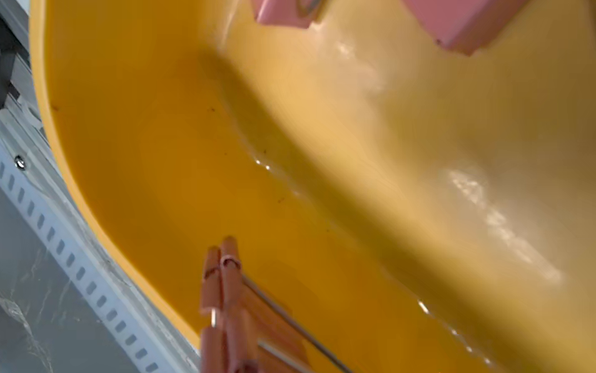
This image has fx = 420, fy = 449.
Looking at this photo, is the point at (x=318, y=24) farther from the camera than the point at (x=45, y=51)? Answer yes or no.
yes
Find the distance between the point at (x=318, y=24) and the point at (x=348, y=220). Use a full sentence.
A string stretched from the point at (x=318, y=24) to the point at (x=348, y=220) would measure 62 millimetres.
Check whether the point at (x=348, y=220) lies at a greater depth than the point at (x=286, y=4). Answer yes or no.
yes
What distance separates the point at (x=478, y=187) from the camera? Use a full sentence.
The point at (x=478, y=187) appears at a camera distance of 131 millimetres.
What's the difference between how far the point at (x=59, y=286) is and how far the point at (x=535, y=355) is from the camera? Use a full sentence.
Subtracting the depth of the point at (x=535, y=355) from that of the point at (x=59, y=286) gives 140 millimetres.
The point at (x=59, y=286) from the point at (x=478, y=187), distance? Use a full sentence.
Taking depth into account, the point at (x=59, y=286) and the point at (x=478, y=187) are 283 millimetres apart.
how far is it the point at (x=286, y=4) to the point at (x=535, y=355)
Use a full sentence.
The point at (x=535, y=355) lies at a distance from the point at (x=286, y=4) of about 124 millimetres.
